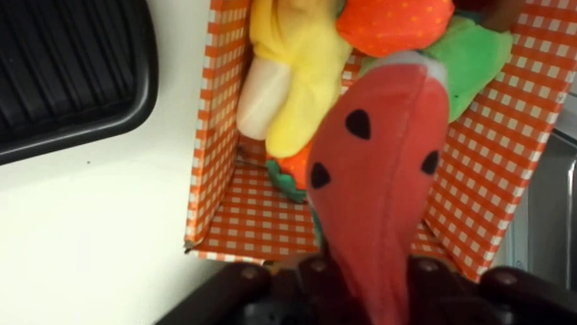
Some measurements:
how much further is the spot at pixel <352, 108> than the spot at pixel <305, 261> from the cam
24 millimetres
Compare the depth of the spot at pixel <455, 74> and the spot at pixel <28, 133>; which is closer to the camera?
the spot at pixel <455, 74>
I need to know: is the spot at pixel <166, 194> over 500 millimetres from the camera? Answer yes or no.
no
does the camera sit more than 100 millimetres from the spot at pixel <469, 11>
Answer yes or no.
yes
In this picture, how far from the camera is the spot at pixel <564, 13>?
239 millimetres
How far does the spot at pixel <469, 11> sit from the spot at pixel <455, 74>?
34 millimetres
